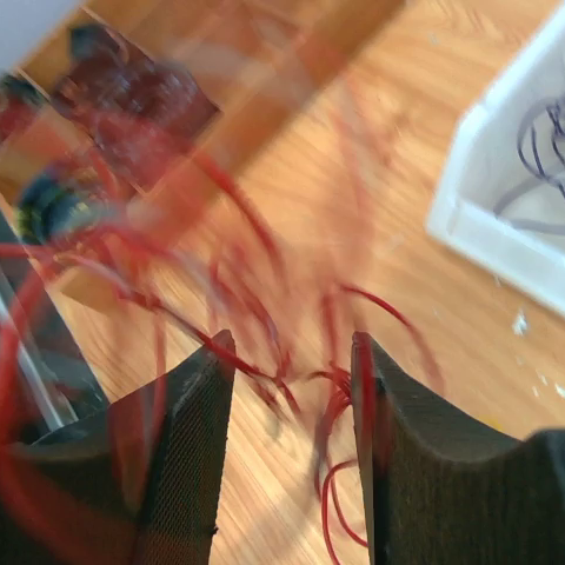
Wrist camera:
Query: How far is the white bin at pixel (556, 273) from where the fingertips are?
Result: 6.3 in.
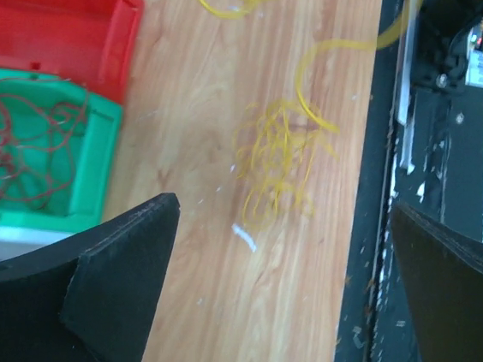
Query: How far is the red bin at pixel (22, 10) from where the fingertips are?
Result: 15.7 in.
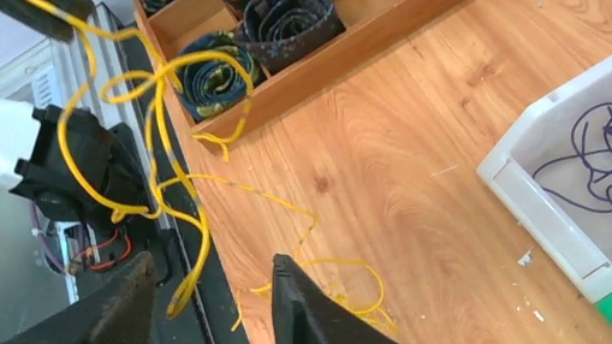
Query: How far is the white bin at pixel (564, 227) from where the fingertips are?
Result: 11.7 in.
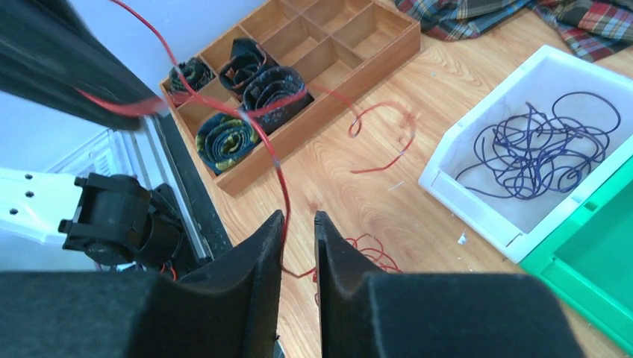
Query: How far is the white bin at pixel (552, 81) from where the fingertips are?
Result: 12.9 in.
